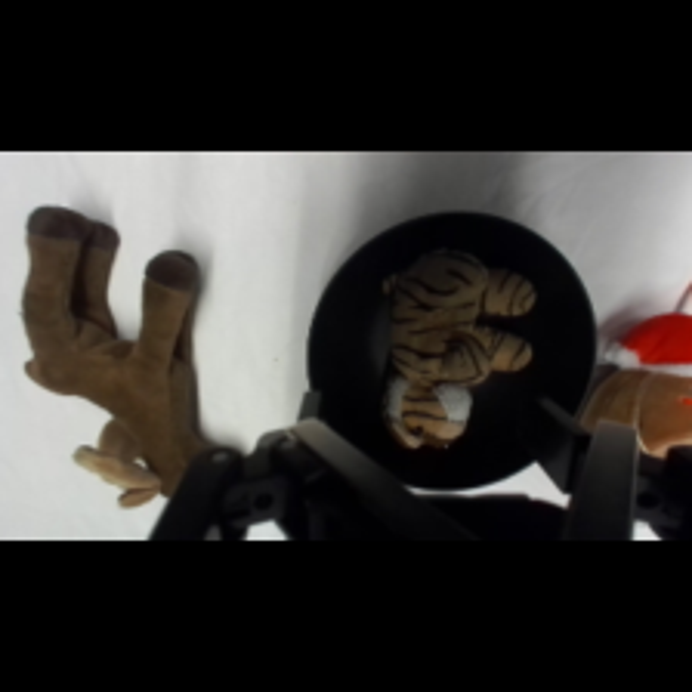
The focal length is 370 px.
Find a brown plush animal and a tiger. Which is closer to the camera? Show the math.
Brown plush animal: at (115, 347), depth ≈ 25.3 cm
Tiger: at (446, 359), depth ≈ 21.9 cm
Compare the depths: 21.9 < 25.3
Closer to the camera: tiger
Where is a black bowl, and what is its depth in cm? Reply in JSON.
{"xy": [344, 316], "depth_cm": 24.7}
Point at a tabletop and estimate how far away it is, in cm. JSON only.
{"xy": [248, 202], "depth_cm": 26.4}
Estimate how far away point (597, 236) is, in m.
0.263
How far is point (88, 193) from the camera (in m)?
0.266
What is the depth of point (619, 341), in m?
0.257
